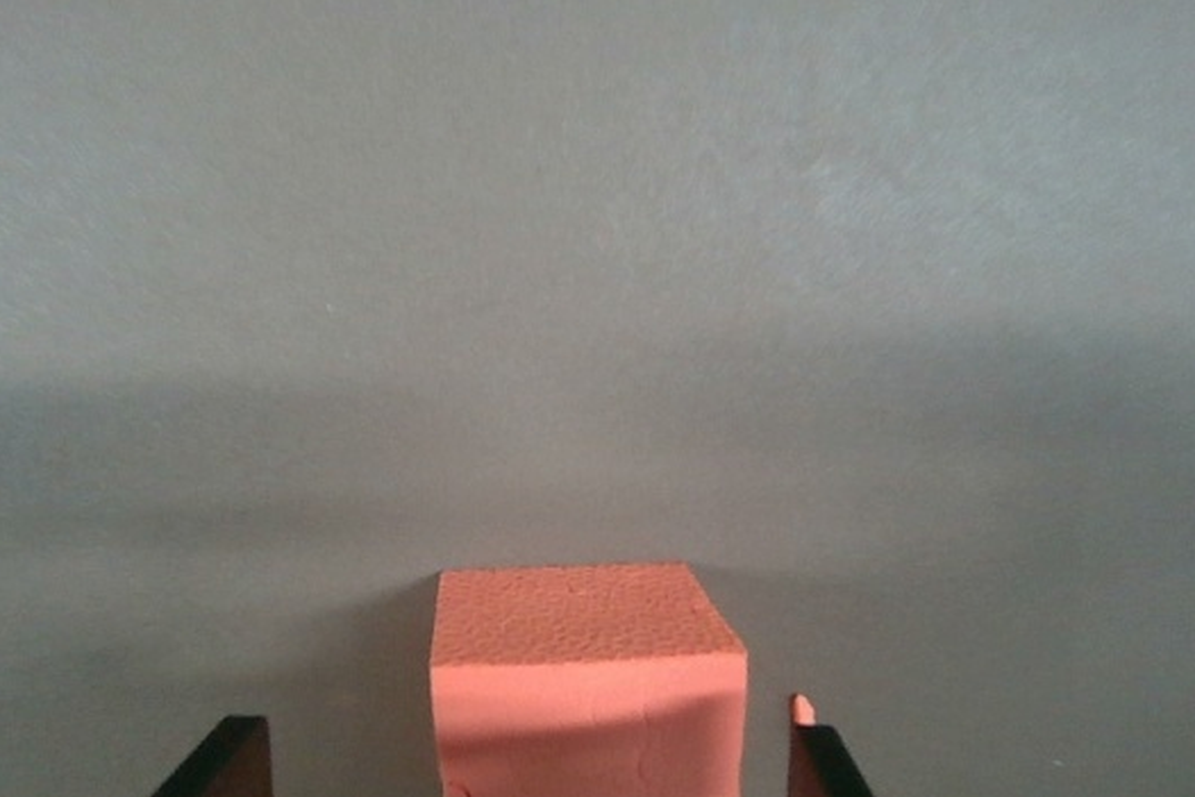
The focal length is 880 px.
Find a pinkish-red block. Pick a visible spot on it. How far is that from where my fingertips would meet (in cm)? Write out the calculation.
Where the fingertips would meet: at (531, 773), depth ≈ 16.4 cm
Pinkish-red block: at (587, 682), depth ≈ 15.8 cm
Ahead = object depth - fingertip depth = 15.8 - 16.4 = -0.6 cm
Right of the fingertips ≈ 1.0 cm
Down from the fingertips ≈ -1.9 cm
Distance = sqrt(ahead^2 + right^2 + down^2) = sqrt((-0.6)^2 + 1.0^2 + (-1.9)^2) = 2.2 cm
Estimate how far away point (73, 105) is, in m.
0.19
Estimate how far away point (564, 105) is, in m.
0.20
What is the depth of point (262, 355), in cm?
19.9
